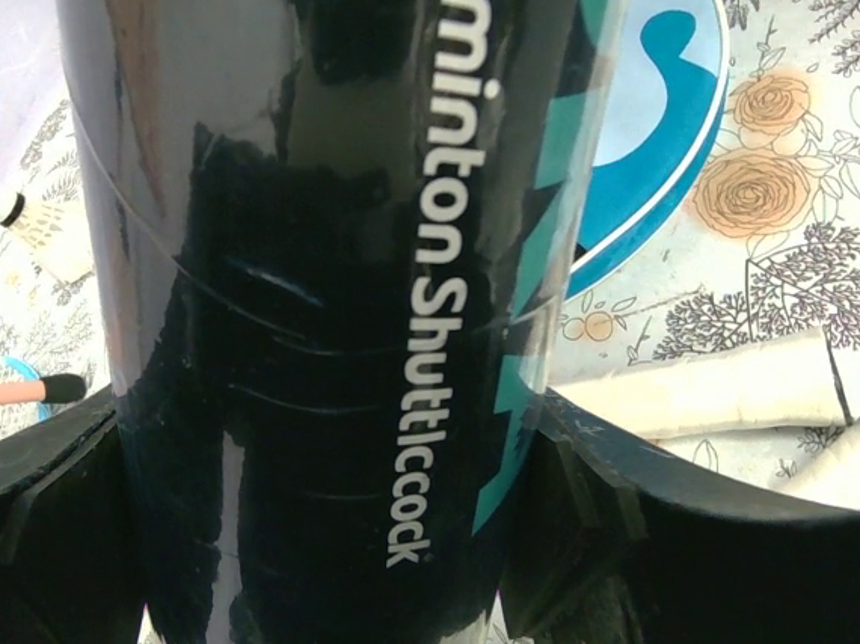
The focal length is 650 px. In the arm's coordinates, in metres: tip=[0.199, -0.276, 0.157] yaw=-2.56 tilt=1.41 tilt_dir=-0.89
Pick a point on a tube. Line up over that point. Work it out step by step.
Tube: at (320, 64)
Where the gripper would land: (526, 485)
Error right in the image ≈ 0.053 m (measured in the arm's xy plane; from this camera angle, the point appears left of the landing spot)
Error up in the image ≈ -0.013 m (measured in the arm's xy plane; from this camera angle, the point appears above the landing spot)
Image right, in the arm's axes = (cos(yaw), sin(yaw)) = (cos(-2.56), sin(-2.56)) = (-0.836, -0.549)
Image up, in the arm's axes = (-sin(yaw), cos(yaw)) = (0.549, -0.836)
Move = error right * image right + error up * image up = 0.053 * (-0.836, -0.549) + (-0.013) * (0.549, -0.836) = (-0.051, -0.018) m
New position = tip + move = (0.199, -0.276) + (-0.051, -0.018) = (0.148, -0.294) m
Length of the move = sqrt((-0.051)^2 + (-0.018)^2) = 0.054 m
Already lined up (within 0.02 m)? 0.054 >= 0.02, so no
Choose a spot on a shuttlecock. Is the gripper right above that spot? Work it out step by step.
Shuttlecock: at (50, 225)
Where the gripper would land: (526, 485)
Error right in the image ≈ -0.299 m
Error up in the image ≈ 0.205 m
Image right, in the arm's axes = (cos(yaw), sin(yaw)) = (cos(-2.56), sin(-2.56)) = (-0.836, -0.549)
Image up, in the arm's axes = (-sin(yaw), cos(yaw)) = (0.549, -0.836)
Move = error right * image right + error up * image up = -0.299 * (-0.836, -0.549) + 0.205 * (0.549, -0.836) = (0.363, -0.007) m
New position = tip + move = (0.199, -0.276) + (0.363, -0.007) = (0.562, -0.283) m
Length of the move = sqrt(0.363^2 + (-0.007)^2) = 0.363 m
Lined up (within 0.02 m)? 0.363 >= 0.02, so no
